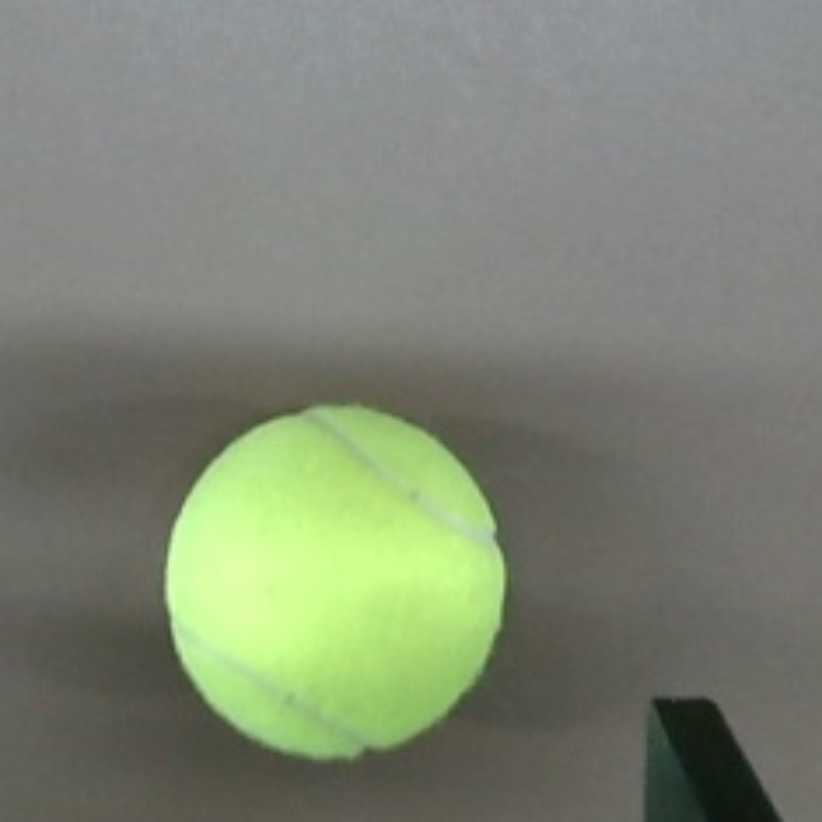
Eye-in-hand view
The ball at (337, 582): how wide? (Unit: centimeters) No need to be exact. Reply in plain English.
Answer: To fit around the ball at (337, 582), the fingers should spread 7 cm.
How far back from the lens is the ball at (337, 582)? (Unit: centimeters) No need to be exact. Reply in plain English.
Answer: In this image, the depth of the ball at (337, 582) is roughly 25 cm.
